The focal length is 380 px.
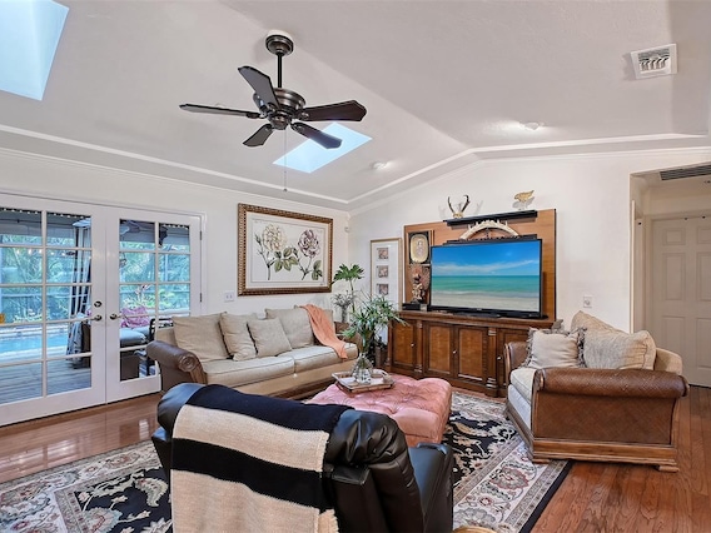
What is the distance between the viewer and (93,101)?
286 centimetres

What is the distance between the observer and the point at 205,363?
3681mm

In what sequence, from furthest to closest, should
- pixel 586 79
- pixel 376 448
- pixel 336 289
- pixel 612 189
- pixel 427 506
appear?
pixel 336 289 > pixel 612 189 > pixel 586 79 > pixel 427 506 > pixel 376 448

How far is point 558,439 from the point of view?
2.63 m

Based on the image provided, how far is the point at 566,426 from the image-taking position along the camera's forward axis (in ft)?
8.60

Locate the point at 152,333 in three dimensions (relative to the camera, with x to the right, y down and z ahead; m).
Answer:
(-2.19, 0.72, 4.16)

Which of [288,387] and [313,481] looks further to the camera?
[288,387]

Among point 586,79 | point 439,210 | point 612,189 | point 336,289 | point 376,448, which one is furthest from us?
point 336,289

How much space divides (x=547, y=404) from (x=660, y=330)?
3.16m

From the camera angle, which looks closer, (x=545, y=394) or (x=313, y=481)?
(x=313, y=481)

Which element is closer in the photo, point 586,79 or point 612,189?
point 586,79

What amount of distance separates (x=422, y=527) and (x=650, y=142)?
12.7 ft

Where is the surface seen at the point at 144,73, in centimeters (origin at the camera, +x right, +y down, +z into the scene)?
(-145, -134, 266)

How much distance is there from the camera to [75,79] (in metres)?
2.64

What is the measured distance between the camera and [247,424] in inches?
44.8

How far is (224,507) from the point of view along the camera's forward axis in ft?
3.89

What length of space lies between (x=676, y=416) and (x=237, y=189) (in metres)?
4.73

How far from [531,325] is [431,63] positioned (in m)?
2.78

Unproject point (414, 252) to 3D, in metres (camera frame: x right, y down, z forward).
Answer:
(0.84, -0.20, 5.27)

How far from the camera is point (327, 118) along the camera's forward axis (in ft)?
8.09

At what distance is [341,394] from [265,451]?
76.4 inches

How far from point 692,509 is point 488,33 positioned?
2.95 metres

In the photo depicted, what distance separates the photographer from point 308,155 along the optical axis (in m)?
4.58
